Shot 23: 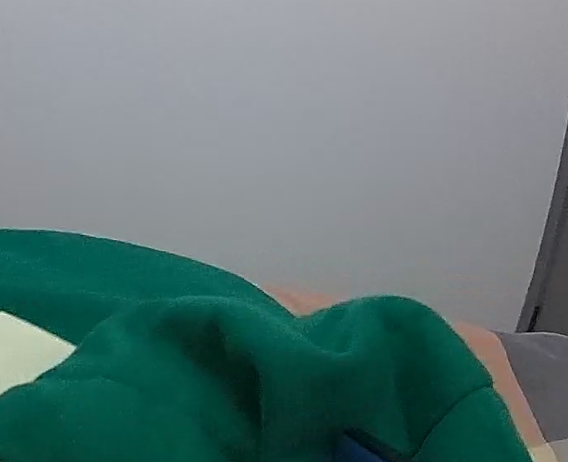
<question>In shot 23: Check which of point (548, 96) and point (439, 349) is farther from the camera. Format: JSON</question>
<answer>{"estimate": "point (548, 96)"}</answer>
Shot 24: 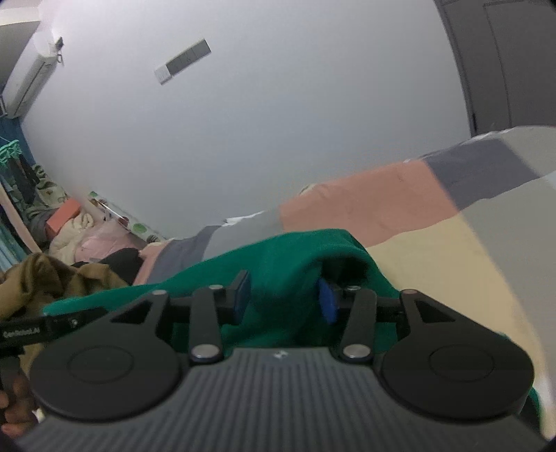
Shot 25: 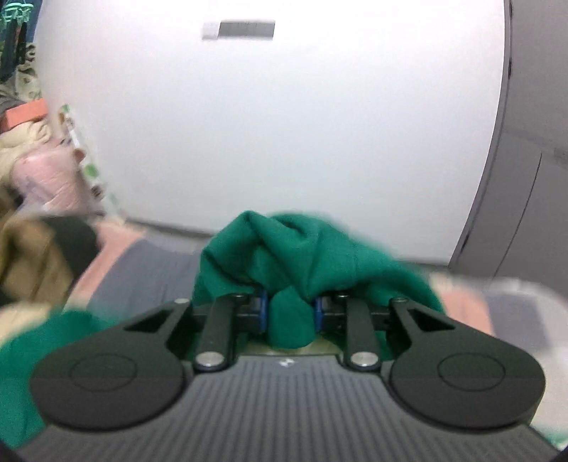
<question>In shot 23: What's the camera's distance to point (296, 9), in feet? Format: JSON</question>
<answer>{"estimate_ft": 4.5}</answer>
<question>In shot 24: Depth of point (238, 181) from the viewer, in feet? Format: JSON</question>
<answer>{"estimate_ft": 4.9}</answer>
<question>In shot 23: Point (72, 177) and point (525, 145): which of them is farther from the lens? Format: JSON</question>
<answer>{"estimate": "point (525, 145)"}</answer>
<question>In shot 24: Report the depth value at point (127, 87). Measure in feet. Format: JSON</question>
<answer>{"estimate_ft": 3.9}</answer>
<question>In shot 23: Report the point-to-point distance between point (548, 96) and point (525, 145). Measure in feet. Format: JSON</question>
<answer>{"estimate_ft": 0.5}</answer>
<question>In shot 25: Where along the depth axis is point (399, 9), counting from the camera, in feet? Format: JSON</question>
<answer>{"estimate_ft": 3.0}</answer>
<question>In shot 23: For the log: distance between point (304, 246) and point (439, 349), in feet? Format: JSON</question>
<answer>{"estimate_ft": 4.5}</answer>
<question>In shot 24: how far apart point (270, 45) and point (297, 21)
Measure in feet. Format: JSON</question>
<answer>{"estimate_ft": 0.6}</answer>
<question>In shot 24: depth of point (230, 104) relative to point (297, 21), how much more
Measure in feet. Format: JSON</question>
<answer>{"estimate_ft": 0.8}</answer>
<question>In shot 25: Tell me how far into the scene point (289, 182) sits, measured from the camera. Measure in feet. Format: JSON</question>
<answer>{"estimate_ft": 4.4}</answer>
